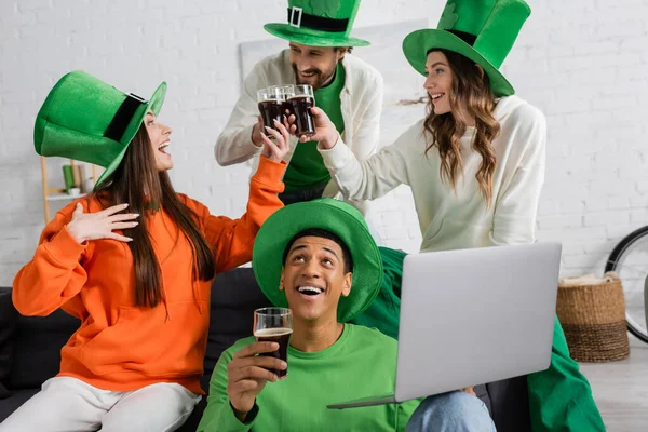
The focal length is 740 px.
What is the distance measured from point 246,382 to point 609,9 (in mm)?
4012

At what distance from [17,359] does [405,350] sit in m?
1.84

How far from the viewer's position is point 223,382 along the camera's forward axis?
180 cm

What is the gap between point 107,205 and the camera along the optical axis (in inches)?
87.9

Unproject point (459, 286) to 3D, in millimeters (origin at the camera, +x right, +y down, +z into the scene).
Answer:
(251, 131, 1373)

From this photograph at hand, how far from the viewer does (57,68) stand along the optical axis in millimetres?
5371

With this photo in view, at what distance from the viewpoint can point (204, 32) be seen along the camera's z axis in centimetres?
516

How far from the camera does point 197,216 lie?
2.38 m

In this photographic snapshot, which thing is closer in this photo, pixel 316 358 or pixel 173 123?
pixel 316 358

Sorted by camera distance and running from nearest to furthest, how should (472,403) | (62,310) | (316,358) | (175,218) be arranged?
(472,403) → (316,358) → (175,218) → (62,310)

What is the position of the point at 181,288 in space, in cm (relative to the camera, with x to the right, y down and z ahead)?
(-42, 21, 218)

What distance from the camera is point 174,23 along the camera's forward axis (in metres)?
5.19

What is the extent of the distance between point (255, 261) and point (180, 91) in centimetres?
338

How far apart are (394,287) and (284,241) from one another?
1.58ft

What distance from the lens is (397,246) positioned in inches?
196

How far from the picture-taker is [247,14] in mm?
5094

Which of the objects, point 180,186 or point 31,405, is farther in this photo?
point 180,186

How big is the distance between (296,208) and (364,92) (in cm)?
91

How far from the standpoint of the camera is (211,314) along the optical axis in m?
2.54

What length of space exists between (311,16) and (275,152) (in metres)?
0.50

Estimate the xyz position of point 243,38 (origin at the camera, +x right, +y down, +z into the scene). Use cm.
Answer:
(-55, -123, 512)

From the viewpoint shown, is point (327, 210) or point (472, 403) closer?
point (472, 403)

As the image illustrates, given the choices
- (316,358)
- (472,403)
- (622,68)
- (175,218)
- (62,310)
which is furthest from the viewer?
(622,68)
